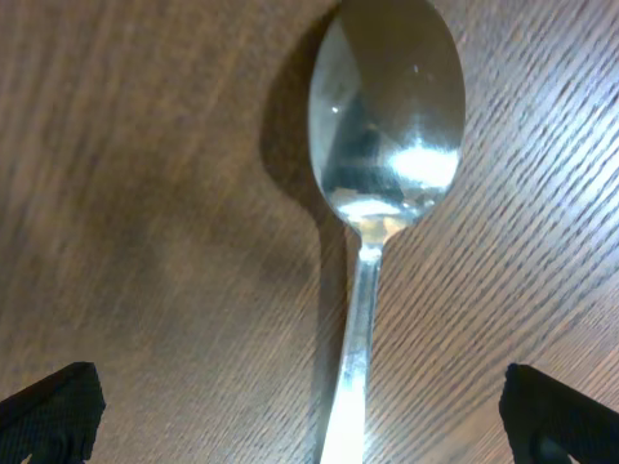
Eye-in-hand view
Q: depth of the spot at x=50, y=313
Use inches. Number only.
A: 5.4
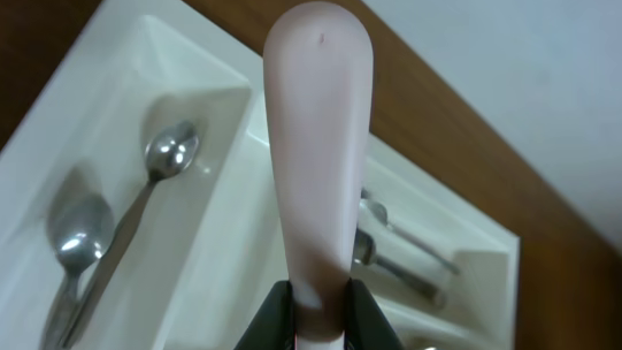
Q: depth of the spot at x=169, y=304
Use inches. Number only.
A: 7.5
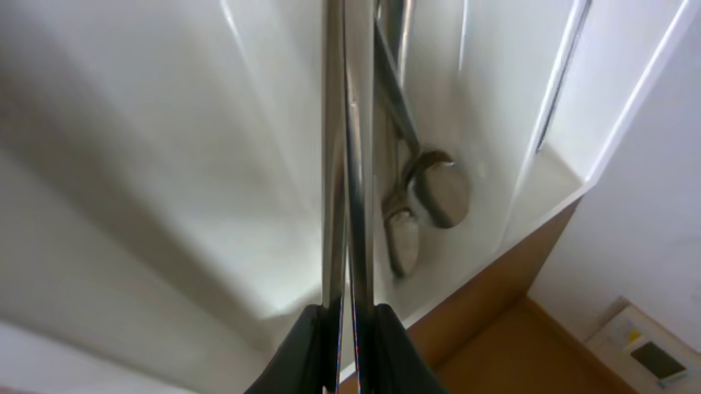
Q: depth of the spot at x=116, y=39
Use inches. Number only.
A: 3.9
